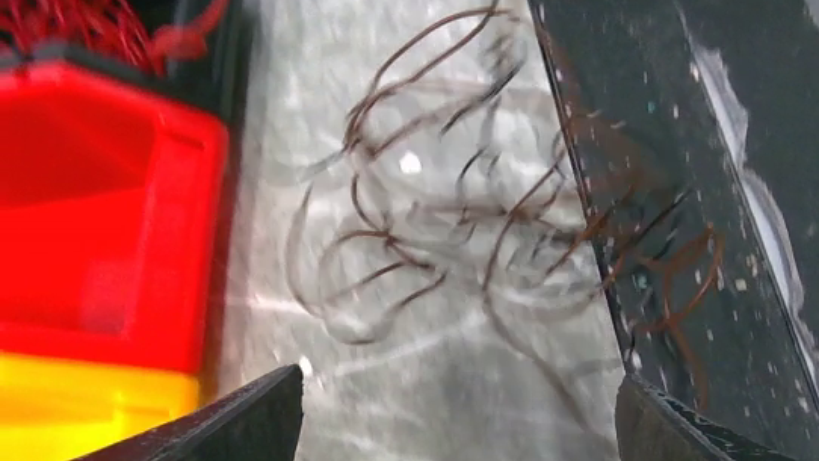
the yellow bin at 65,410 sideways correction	left by 6.9 inches
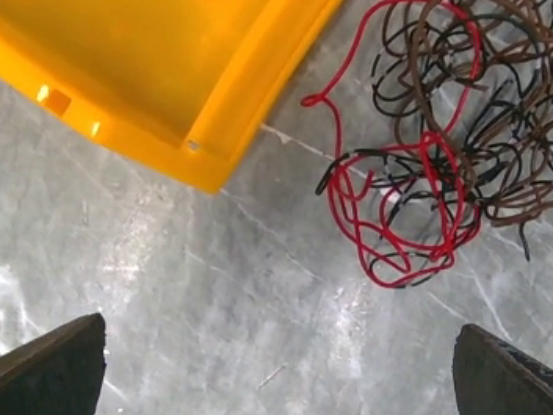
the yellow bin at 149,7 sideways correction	left by 2.4 inches
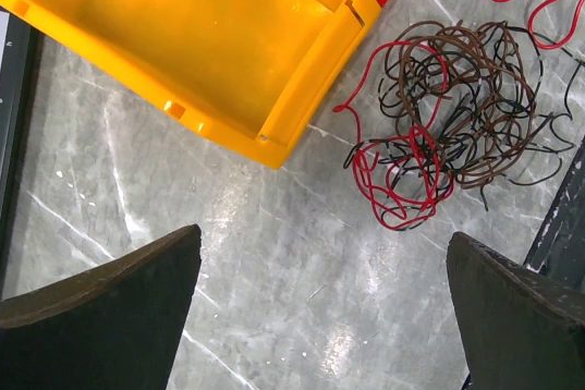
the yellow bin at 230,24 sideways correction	left by 2.7 inches
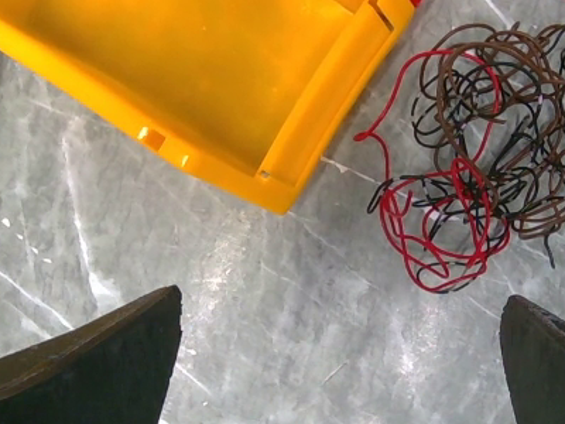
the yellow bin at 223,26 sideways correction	left by 2.7 inches
